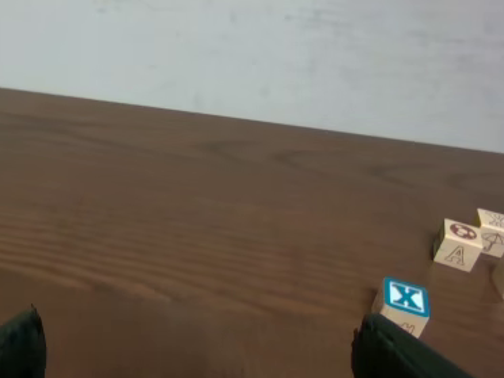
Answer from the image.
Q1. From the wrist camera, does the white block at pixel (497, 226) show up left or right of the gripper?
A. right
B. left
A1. A

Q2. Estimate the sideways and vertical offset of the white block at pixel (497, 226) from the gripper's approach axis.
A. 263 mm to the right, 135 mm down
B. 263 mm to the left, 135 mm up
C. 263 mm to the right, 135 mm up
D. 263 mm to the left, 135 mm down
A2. A

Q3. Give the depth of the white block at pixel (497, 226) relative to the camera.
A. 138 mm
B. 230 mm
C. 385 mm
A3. C

